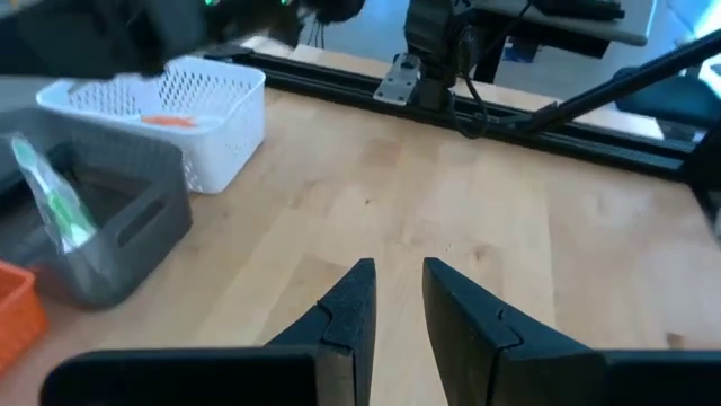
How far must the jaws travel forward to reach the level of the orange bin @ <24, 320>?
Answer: 11.4cm
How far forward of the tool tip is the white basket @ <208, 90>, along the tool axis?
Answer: 39.0cm
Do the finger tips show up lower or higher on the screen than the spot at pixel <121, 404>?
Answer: Higher
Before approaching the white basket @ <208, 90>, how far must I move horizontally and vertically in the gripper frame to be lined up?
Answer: Left by 20.9cm, then up by 3.6cm
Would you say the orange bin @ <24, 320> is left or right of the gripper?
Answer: Left
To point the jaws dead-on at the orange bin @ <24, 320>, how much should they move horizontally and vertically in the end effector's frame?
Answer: Left by 24.8cm, then down by 10.6cm
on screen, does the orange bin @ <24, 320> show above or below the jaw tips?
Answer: Below
